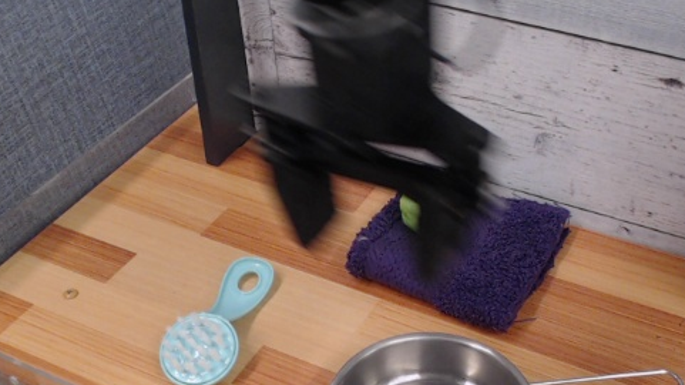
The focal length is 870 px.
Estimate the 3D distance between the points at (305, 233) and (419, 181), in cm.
6.4
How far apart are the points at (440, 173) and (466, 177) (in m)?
0.01
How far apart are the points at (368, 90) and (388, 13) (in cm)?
2.7
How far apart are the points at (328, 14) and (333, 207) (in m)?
0.11
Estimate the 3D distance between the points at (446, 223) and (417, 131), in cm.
3.4
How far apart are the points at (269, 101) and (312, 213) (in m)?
0.05
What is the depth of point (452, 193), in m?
0.31
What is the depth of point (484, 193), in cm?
31.6
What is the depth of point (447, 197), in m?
0.31
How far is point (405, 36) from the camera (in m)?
0.30
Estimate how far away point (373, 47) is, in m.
0.28
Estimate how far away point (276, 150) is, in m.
0.34
